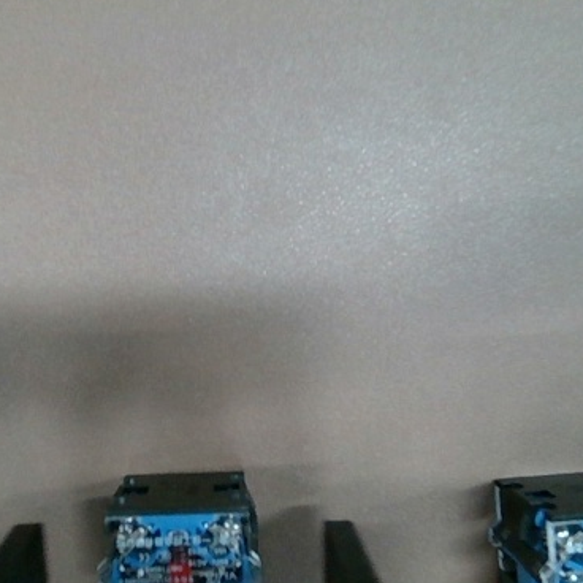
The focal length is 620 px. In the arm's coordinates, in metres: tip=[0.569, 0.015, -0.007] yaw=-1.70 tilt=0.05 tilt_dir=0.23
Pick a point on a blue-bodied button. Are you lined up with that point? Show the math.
Blue-bodied button: pixel (181, 564)
Spot straight below the gripper: (183, 544)
Offset right in the picture ≈ 0.002 m
Offset up in the picture ≈ 0.009 m, ignoring height (the point only appears below the landing spot because of the viewpoint)
Picture right, in the arm's axes = (cos(yaw), sin(yaw)) = (cos(-1.70), sin(-1.70)) = (-0.129, -0.992)
Picture up, in the arm's axes = (-sin(yaw), cos(yaw)) = (0.992, -0.129)
Move = offset right × picture right + offset up × picture up = 0.002 × (-0.129, -0.992) + 0.009 × (0.992, -0.129) = (0.009, -0.003) m
New position = tip + move = (0.569, 0.015) + (0.009, -0.003) = (0.578, 0.012) m
Distance to move = √(0.009² + (-0.003)²) = 0.009 m
Lined up (within 0.02 m)? 0.009 < 0.02, so yes
